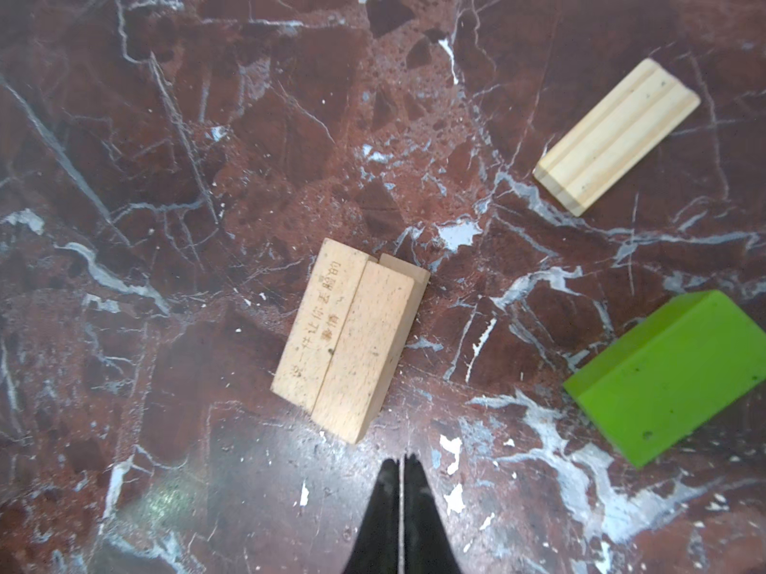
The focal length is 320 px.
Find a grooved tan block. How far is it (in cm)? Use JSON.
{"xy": [649, 102], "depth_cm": 13.8}
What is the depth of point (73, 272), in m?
0.243
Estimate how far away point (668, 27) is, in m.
0.152
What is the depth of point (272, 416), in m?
0.190
